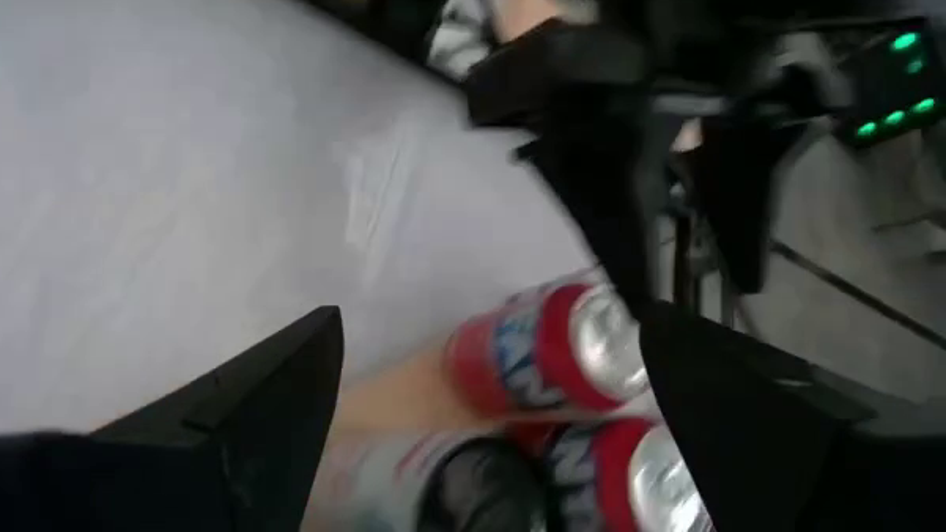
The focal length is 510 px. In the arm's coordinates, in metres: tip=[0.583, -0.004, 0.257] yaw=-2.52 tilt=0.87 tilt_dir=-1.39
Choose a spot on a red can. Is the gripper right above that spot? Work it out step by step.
Red can: pixel (542, 356)
Spot straight below the gripper: (276, 419)
Offset right in the picture ≈ 0.097 m
Offset up in the picture ≈ 0.023 m
Picture right, in the arm's axes = (cos(yaw), sin(yaw)) = (cos(-2.52), sin(-2.52)) = (-0.813, -0.582)
Picture up, in the arm's axes = (-sin(yaw), cos(yaw)) = (0.582, -0.813)
Move = offset right × picture right + offset up × picture up = 0.097 × (-0.813, -0.582) + 0.023 × (0.582, -0.813) = (-0.065, -0.075) m
Target = tip + move = (0.583, -0.004) + (-0.065, -0.075) = (0.518, -0.079) m
Distance to move = √((-0.065)² + (-0.075)²) = 0.099 m
Lined up (within 0.02 m)? 0.099 ≥ 0.02, so no
